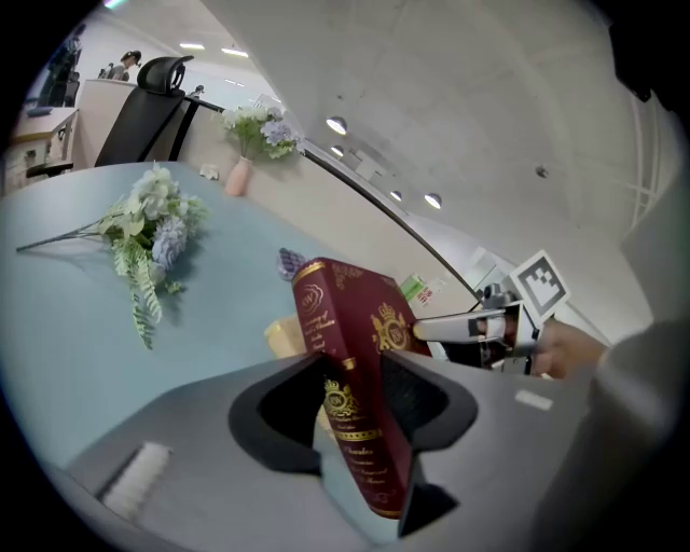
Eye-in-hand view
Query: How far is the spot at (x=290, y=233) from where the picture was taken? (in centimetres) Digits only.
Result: 51
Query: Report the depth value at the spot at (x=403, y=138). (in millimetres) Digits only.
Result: 2951
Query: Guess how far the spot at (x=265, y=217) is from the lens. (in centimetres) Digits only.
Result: 48
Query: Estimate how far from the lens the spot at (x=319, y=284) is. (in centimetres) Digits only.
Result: 12
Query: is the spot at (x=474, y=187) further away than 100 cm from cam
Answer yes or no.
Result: Yes.
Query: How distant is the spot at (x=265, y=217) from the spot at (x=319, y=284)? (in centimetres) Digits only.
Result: 48
